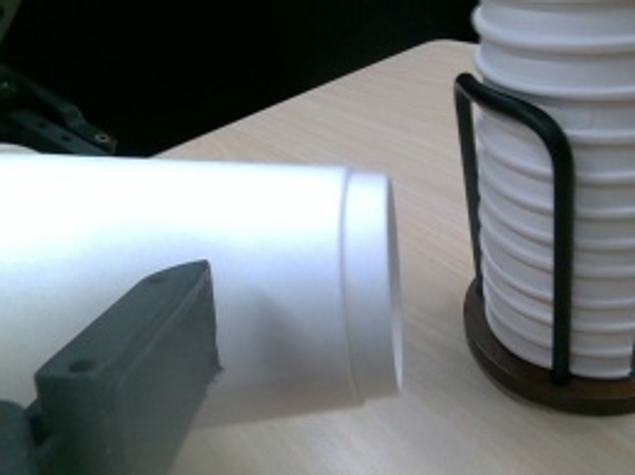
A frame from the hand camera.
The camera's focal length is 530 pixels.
### Between the spot at pixel (109, 319) and the cup at (226, 246), how far is it?
1) 2.7cm
2) 7.5cm
3) 4.5cm
4) 1.6cm
3

### Depth order question: does the cup at (226, 246) come after the spot at pixel (364, 434) going away from the camera?
1) No
2) Yes
1

### Depth of the spot at pixel (574, 170) from the viewer?
1) 32.1cm
2) 64.9cm
3) 15.8cm
4) 131.4cm
3

